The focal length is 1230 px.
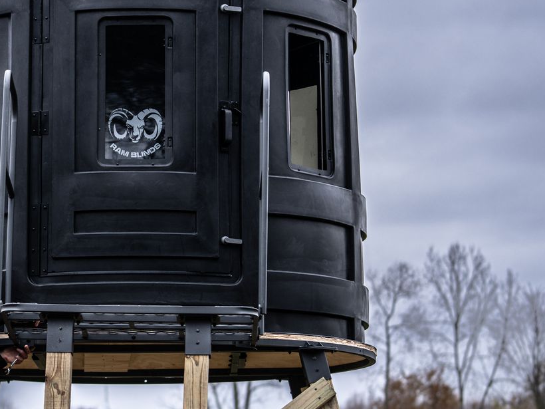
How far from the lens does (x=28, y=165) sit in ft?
23.6

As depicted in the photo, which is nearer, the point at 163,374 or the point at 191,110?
the point at 191,110

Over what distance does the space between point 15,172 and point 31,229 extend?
0.35m

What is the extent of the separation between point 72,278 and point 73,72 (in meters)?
1.23

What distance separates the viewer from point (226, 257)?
7200mm

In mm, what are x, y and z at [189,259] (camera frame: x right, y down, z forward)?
(-483, 316, 7140)

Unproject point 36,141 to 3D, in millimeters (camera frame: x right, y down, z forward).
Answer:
(-1396, -375, 7232)

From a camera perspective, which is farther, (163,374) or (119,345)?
(163,374)

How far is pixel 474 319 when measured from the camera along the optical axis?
48698mm

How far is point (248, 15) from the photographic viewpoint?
7.50 meters

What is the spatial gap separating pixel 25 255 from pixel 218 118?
139cm

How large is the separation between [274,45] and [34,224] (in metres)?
1.85

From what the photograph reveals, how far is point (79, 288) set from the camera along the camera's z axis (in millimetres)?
7065

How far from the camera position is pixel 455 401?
1780 inches

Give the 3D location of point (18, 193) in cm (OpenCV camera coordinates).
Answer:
(-149, -7, 713)

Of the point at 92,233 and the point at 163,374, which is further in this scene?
the point at 163,374

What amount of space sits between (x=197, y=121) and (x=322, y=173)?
1.07 m

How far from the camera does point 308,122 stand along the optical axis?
827 centimetres

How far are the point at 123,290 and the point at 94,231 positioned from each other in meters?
0.39

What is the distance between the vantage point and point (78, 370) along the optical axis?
876cm

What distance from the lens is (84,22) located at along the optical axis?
7.32 metres
